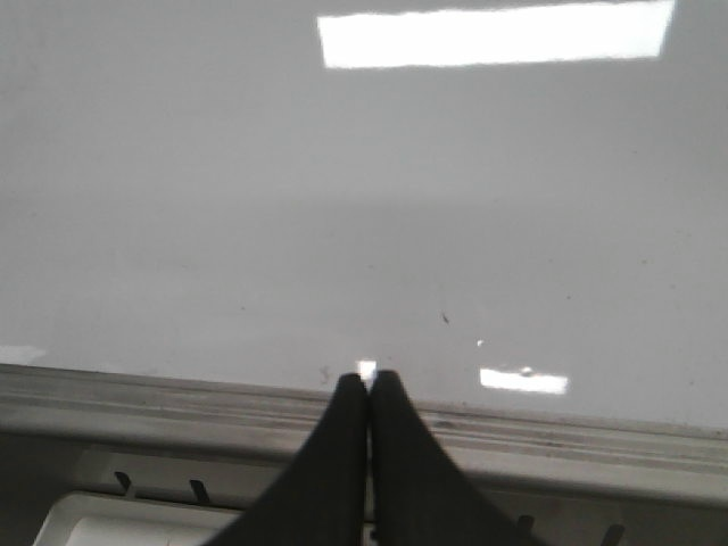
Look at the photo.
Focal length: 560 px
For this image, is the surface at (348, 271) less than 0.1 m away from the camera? no
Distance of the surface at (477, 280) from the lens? 0.170 m
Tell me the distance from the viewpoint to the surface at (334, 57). 0.178 m
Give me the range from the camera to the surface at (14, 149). 0.188 m
